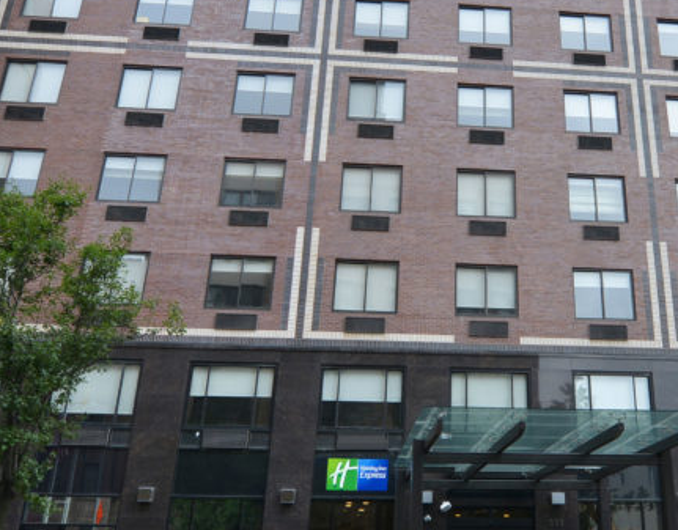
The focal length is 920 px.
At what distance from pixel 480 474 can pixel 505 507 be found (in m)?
1.73

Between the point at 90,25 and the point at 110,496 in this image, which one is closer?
the point at 110,496

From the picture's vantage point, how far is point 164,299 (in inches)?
1069

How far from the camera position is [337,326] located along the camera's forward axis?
2709cm

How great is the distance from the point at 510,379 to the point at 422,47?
447 inches

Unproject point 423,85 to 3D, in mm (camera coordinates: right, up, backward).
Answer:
(2775, 5856, -29670)

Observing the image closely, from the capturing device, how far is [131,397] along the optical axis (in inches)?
1054

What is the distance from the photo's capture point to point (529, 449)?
21.0 m

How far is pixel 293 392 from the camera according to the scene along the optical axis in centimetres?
2640

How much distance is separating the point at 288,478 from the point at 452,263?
753 cm

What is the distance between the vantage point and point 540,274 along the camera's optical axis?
89.5 feet

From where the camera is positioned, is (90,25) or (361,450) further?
(90,25)

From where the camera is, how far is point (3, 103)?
1186 inches

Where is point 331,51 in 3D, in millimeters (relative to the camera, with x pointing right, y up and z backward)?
(-223, 7012, -30115)

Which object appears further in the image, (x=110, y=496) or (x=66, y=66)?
(x=66, y=66)

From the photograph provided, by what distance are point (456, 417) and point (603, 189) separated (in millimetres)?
11740

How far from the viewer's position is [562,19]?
1200 inches

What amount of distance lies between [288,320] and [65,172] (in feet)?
26.3

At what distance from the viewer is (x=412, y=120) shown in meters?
29.2

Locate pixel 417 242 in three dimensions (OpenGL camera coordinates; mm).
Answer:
(2401, 673, -27712)

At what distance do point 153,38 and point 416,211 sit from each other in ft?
34.2
